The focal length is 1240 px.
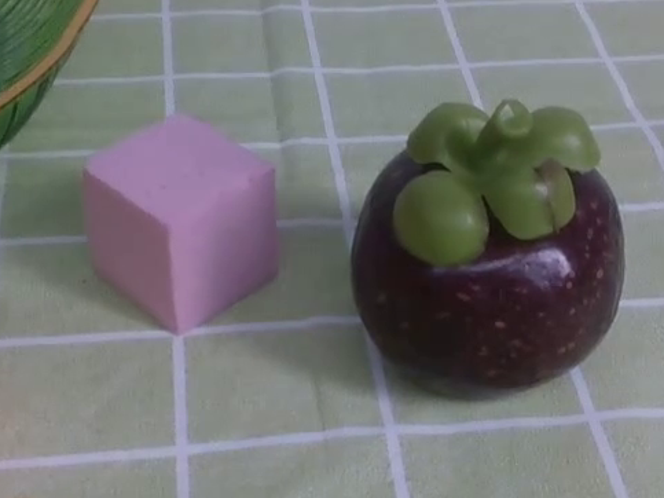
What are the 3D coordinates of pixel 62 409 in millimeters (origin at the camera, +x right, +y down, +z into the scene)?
(-62, 37, 288)

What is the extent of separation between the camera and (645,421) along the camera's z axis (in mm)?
288

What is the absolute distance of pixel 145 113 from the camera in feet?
1.25

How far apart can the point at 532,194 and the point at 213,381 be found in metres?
0.09

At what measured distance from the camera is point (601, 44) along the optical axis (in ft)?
1.37

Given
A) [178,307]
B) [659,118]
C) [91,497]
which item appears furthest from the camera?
[659,118]

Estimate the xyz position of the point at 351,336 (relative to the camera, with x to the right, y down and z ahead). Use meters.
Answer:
(0.005, 0.022, 0.308)

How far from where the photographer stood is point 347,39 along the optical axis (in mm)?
418

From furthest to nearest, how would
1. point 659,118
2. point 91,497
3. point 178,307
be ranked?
point 659,118, point 178,307, point 91,497

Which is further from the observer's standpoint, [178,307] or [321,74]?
[321,74]

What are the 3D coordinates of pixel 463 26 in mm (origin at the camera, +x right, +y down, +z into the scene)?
(44, -75, 426)

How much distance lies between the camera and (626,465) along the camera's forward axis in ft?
0.91

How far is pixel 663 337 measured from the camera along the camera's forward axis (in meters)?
0.31

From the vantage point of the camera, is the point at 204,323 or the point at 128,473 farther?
the point at 204,323

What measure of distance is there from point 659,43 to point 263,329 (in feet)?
0.62

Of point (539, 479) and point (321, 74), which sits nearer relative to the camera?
point (539, 479)

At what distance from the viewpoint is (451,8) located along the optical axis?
1.424 feet

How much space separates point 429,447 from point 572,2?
21.4 cm

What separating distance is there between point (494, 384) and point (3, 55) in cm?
19.7

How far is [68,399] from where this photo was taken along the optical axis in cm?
29.0

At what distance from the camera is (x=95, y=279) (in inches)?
12.70

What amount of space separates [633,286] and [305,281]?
0.280 feet

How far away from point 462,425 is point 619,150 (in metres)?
0.12
